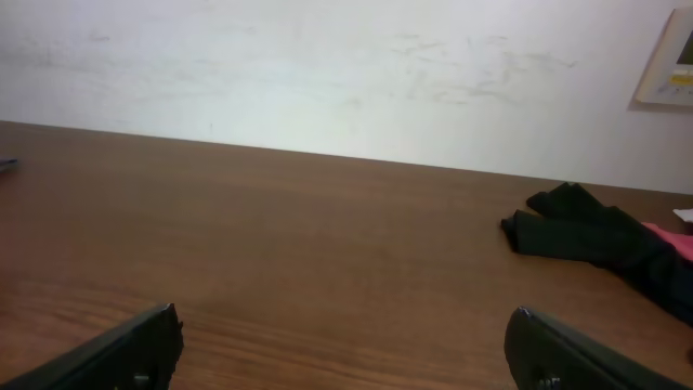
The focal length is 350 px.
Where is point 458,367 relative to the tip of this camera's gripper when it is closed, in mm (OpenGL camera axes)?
(91, -103, -181)

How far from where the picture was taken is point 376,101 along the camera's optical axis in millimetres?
588

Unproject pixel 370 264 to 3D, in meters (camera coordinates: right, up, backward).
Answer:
(0.030, -0.077, -0.380)

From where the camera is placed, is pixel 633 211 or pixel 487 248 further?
pixel 633 211

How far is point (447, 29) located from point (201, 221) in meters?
0.44

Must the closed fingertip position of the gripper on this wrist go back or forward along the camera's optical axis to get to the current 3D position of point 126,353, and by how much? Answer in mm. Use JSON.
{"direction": "back", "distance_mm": 23}

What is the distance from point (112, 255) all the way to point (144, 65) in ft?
1.30

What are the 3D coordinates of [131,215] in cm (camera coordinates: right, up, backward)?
(-26.6, -2.7, -43.8)

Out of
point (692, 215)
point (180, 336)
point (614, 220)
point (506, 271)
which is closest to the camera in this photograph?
point (180, 336)

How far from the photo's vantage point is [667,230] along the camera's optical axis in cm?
47.8

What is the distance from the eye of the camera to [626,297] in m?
0.35

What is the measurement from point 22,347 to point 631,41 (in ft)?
2.54

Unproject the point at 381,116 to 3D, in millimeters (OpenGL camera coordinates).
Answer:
(65, 131, -598)

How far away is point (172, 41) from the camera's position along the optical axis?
0.59 meters

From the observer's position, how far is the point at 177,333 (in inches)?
3.70

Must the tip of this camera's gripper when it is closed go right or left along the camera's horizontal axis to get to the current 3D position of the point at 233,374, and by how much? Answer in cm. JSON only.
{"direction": "left", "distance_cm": 8.2}

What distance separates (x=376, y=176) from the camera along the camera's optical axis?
0.57 metres

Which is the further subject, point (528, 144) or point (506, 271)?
point (528, 144)

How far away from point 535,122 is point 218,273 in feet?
1.72

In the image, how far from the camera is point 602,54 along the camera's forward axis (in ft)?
1.67

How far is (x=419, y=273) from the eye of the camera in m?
0.37

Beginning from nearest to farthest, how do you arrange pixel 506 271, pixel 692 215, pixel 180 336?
1. pixel 180 336
2. pixel 506 271
3. pixel 692 215

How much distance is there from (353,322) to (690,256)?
406 millimetres

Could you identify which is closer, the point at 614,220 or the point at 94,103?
the point at 614,220

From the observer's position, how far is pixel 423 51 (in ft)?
1.78

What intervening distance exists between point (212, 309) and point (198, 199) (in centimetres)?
20.8

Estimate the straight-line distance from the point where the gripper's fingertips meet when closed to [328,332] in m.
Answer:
0.22
